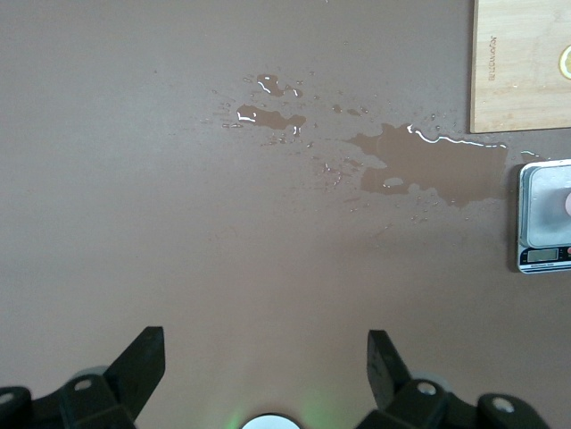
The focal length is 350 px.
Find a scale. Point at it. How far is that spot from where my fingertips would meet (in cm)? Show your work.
Where the fingertips would meet: at (266, 349), depth ≈ 16.4 cm
Scale: at (539, 210), depth ≈ 59.8 cm
Forward = object depth - fingertip depth = 59.8 - 16.4 = 43.4 cm
Right of the fingertips ≈ 44.8 cm
Down from the fingertips ≈ -7.6 cm
Distance = sqrt(forward^2 + right^2 + down^2) = sqrt(43.4^2 + 44.8^2 + (-7.6)^2) = 62.8 cm
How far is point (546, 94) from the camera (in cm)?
58.5
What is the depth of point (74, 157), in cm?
62.6
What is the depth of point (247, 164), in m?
0.626
